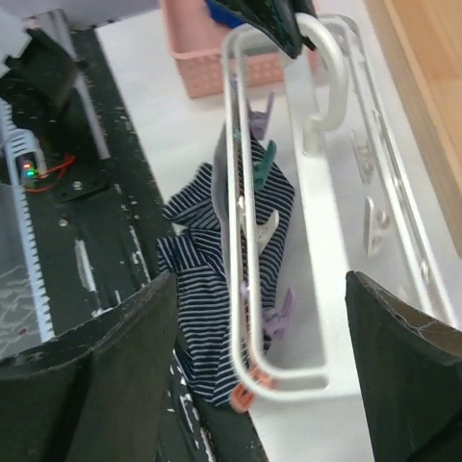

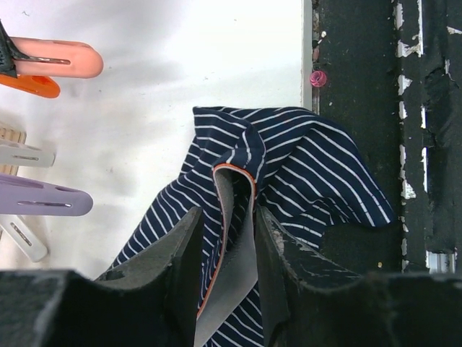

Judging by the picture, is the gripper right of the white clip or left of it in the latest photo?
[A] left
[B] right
B
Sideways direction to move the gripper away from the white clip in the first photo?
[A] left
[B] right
A
